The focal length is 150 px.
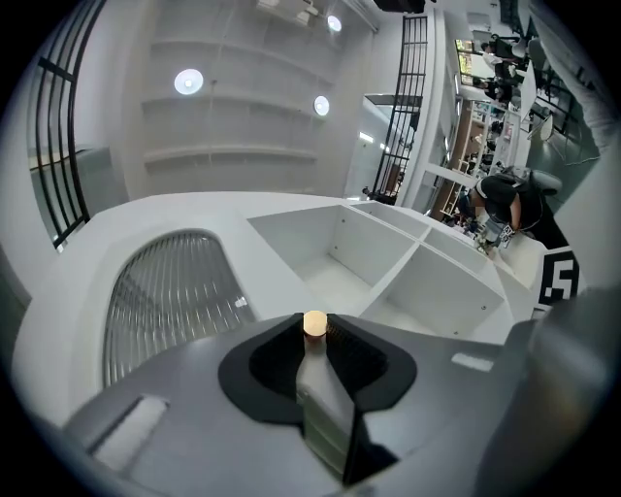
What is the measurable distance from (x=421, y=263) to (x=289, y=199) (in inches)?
47.63

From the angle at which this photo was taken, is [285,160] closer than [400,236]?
No

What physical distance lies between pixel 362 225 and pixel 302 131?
15.324ft

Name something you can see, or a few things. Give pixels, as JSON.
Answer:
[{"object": "small round tan knob", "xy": [314, 324]}]

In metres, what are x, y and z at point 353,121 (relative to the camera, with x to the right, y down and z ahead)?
(1.295, -3.913, 3.732)

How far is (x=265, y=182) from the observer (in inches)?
157.55

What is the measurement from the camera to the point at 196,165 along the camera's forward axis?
2.66 metres

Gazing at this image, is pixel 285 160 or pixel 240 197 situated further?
pixel 285 160

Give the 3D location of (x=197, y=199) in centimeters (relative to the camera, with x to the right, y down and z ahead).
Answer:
(-100.5, -40.2, 105.7)

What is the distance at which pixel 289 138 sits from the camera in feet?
12.00

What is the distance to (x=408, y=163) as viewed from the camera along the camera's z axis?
2896mm

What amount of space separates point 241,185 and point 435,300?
14.463 ft

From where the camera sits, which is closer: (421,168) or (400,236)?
(400,236)

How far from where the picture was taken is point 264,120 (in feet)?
9.84

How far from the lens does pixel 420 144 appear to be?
8.241ft

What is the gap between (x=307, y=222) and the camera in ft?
1.56

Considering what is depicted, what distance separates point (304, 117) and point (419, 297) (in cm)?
502.7

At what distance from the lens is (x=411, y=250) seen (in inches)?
13.05
